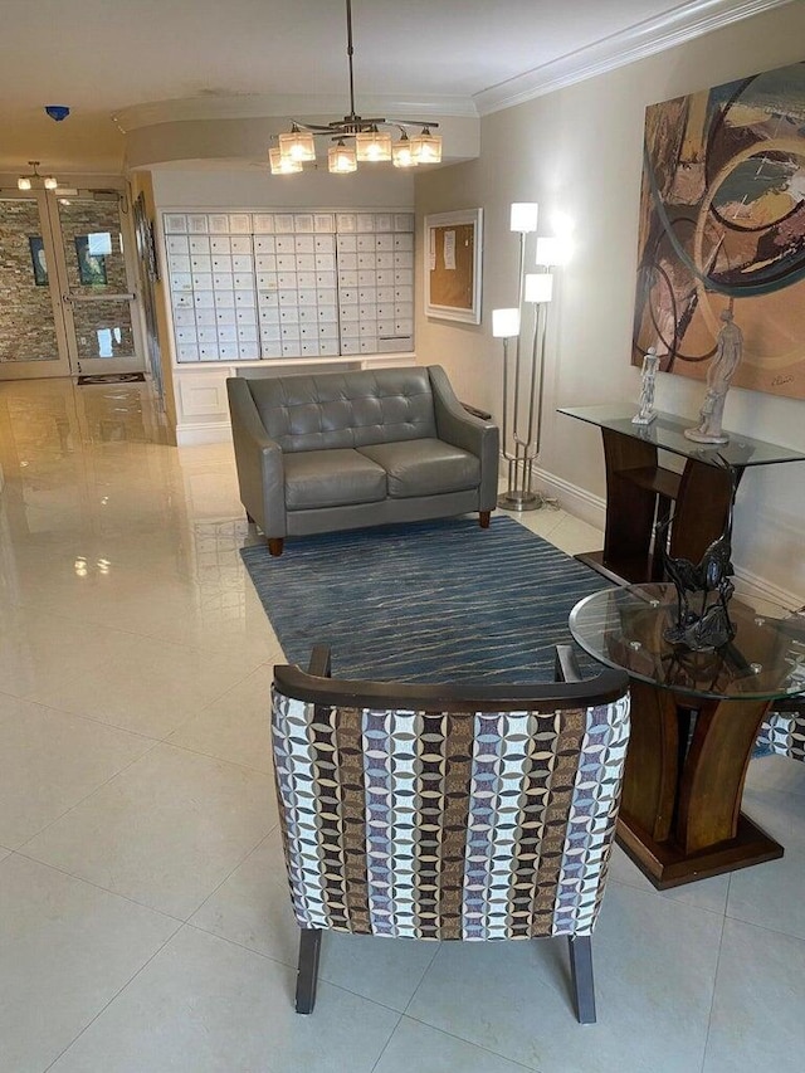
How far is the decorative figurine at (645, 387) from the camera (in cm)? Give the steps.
Endpoints: (654, 347), (640, 426)
Physical size ≈ 38.0 cm
Size in pixels = √((654 − 640)² + (426 − 347)²) = 80 px
Focal length ≈ 800 px
Distance from the camera = focal length × physical size ÷ size in pixels = 800 × 38.0 ÷ 80 = 380.0 cm
